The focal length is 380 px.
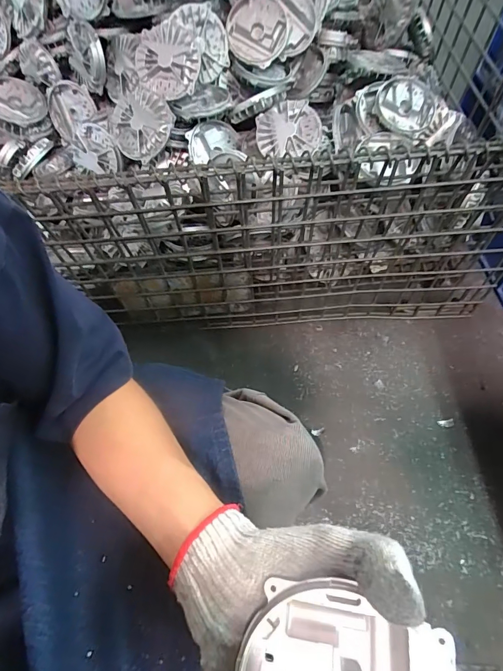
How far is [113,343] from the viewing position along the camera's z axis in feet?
1.167

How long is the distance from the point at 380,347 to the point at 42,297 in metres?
0.765

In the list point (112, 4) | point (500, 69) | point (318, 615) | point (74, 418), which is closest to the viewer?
point (318, 615)

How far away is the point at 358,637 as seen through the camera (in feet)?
0.657

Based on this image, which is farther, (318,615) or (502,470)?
(502,470)

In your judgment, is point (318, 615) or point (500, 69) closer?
point (318, 615)

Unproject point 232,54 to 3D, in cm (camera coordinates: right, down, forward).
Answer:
(-3.6, -51.8, 69.4)

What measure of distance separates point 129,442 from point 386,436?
2.119 ft

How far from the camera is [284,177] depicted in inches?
19.78

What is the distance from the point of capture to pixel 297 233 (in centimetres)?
71.5

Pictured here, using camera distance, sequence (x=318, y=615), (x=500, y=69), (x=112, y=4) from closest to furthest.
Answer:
(x=318, y=615), (x=500, y=69), (x=112, y=4)

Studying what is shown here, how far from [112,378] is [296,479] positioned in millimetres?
189

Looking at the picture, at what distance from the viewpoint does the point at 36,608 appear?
10.95 inches

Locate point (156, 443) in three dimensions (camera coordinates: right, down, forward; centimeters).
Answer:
(-7.9, 9.0, 31.5)

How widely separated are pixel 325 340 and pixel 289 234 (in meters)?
0.286

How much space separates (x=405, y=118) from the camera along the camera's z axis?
653 mm

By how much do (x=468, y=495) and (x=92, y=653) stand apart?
730 mm

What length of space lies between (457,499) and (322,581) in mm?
690

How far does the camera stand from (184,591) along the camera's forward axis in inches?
9.46

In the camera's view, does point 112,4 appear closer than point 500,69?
No

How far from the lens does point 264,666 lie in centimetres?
19.9

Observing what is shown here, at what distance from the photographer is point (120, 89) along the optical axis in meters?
0.703

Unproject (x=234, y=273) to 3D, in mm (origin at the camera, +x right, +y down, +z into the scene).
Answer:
(-29, -108, 650)
